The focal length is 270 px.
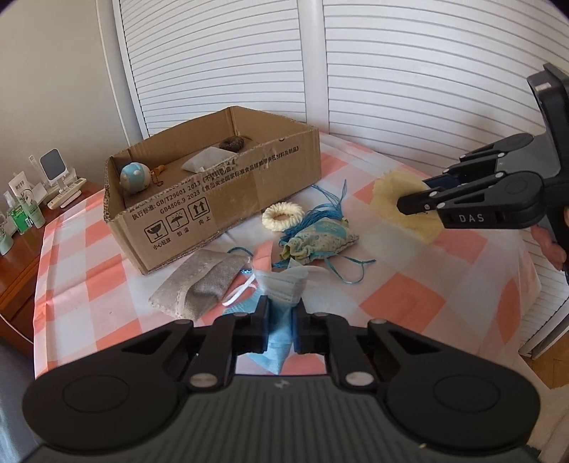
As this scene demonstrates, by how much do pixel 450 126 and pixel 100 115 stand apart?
1.09 meters

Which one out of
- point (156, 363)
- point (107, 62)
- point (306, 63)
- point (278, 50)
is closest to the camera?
point (156, 363)

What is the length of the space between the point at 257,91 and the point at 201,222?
0.47 m

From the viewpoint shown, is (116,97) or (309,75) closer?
(309,75)

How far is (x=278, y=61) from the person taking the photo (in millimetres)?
500

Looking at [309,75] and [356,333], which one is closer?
[356,333]

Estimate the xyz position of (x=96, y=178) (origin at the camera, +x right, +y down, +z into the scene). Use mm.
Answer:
(-726, -238, 836)

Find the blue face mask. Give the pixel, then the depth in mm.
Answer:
(281, 285), 133 mm

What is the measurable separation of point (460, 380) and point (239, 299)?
0.640ft

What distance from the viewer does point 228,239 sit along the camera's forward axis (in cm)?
28.6

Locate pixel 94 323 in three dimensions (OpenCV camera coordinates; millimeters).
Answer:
(-194, 86, 213)

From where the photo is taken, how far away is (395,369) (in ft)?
0.21

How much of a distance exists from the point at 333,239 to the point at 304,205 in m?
0.09

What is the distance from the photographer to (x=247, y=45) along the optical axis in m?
0.50

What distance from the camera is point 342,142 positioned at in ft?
1.43

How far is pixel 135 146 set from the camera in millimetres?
387

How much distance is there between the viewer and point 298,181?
0.32 m

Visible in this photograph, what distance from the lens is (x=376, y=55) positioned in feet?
1.21
